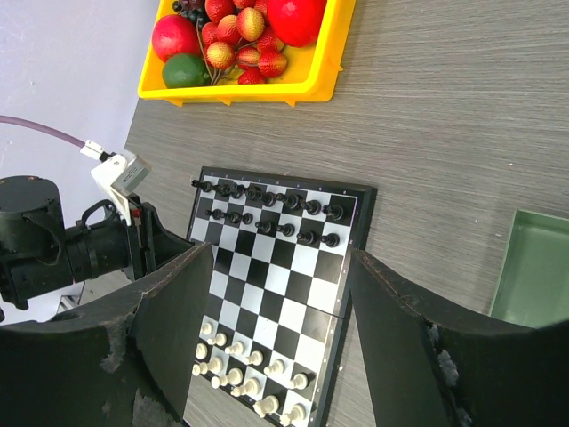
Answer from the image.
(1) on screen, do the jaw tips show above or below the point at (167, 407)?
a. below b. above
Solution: b
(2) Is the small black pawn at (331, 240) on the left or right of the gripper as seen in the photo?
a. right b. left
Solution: a
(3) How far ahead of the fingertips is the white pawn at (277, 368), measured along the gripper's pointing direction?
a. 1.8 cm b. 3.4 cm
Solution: b
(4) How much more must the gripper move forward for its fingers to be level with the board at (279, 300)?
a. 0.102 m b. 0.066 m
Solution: a
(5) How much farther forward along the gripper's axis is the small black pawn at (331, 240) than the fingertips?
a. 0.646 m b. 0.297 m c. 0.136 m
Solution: c
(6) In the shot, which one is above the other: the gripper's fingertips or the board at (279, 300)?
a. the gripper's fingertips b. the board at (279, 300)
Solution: a
